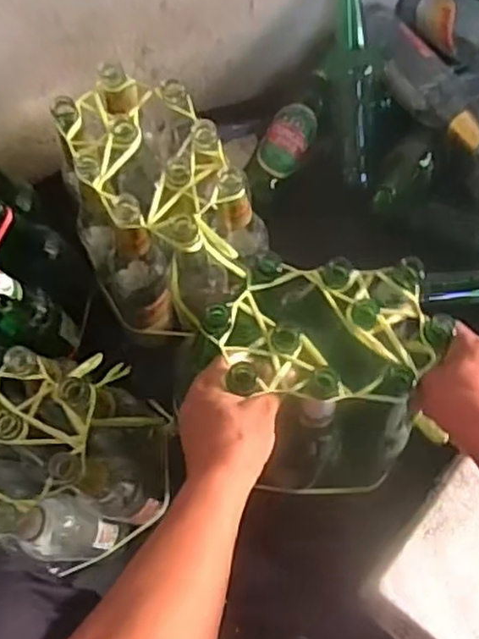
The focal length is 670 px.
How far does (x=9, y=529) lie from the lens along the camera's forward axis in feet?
1.982

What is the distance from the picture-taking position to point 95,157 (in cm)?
71.9

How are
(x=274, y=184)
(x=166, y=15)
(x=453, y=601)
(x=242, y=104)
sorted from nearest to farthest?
(x=453, y=601), (x=166, y=15), (x=274, y=184), (x=242, y=104)

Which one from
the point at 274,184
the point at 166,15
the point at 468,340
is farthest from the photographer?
the point at 274,184

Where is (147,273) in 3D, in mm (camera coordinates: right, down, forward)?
(-106, -51, 804)

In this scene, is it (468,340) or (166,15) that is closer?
(468,340)

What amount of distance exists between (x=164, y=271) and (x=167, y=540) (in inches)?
15.59

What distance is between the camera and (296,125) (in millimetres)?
912

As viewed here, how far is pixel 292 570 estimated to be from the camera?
816 millimetres

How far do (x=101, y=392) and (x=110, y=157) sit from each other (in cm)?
24.4

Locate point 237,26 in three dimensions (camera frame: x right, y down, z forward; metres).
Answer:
(-0.001, -0.361, 0.887)

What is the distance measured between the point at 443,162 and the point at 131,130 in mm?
397

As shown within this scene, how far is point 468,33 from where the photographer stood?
88.6 cm

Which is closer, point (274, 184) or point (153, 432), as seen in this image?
point (153, 432)

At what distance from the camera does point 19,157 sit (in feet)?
2.939

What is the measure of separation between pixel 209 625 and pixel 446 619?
0.358 m

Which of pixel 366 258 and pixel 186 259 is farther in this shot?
pixel 366 258

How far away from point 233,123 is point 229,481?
26.26 inches

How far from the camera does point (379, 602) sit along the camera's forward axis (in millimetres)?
658

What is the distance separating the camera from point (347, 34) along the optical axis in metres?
0.883

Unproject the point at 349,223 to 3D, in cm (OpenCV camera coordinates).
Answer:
(14.9, -12.8, 92.0)

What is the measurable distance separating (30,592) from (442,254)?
2.262ft

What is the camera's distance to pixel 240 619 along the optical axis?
774 mm
